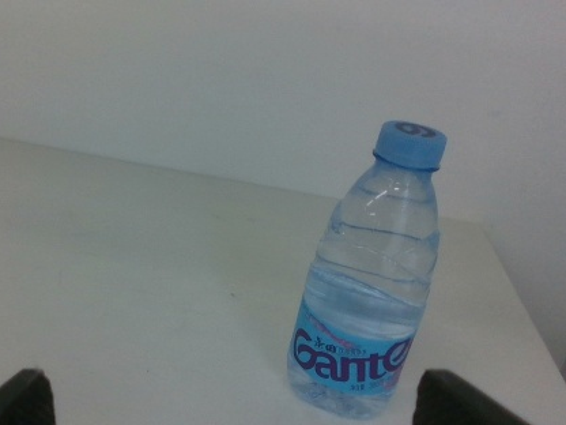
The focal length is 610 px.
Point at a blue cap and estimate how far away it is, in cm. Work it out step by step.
Location: (412, 143)
Opposite edges: (380, 135), (441, 155)
Apparent size = √((441 − 380)² + (155 − 135)²) = 64 px
Physical size ≈ 2.9 cm
Depth = focal length × physical size / apparent size = 610 × 2.9 / 64 = 27.6 cm
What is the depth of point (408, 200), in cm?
30.1
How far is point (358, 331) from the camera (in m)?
0.32
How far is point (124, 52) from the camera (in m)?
0.61
